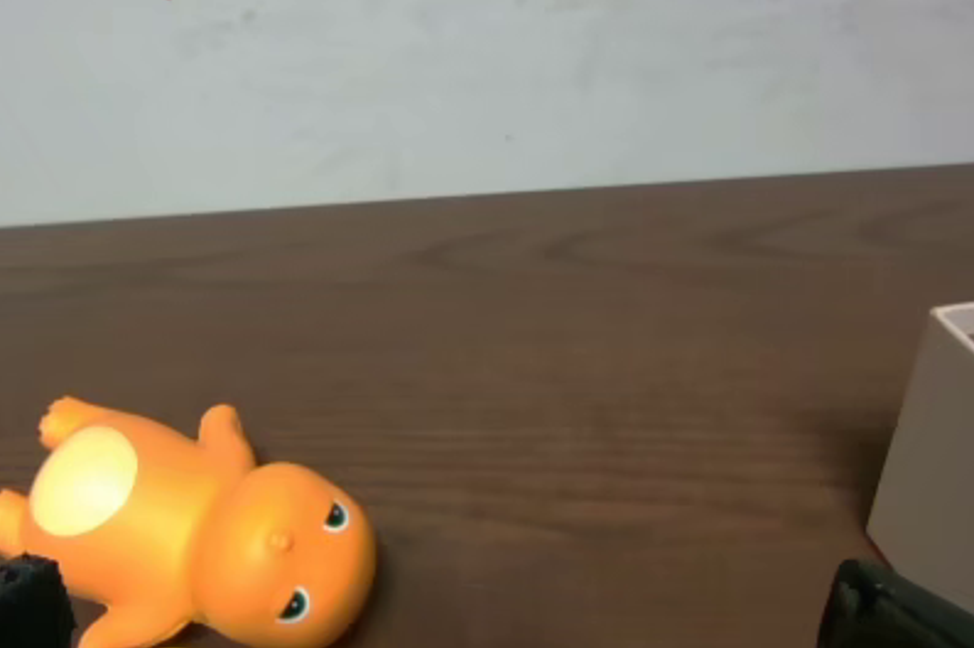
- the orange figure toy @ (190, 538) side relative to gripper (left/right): Left
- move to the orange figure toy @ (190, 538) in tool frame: Left 8.0 cm, down 10.9 cm and forward 13.4 cm
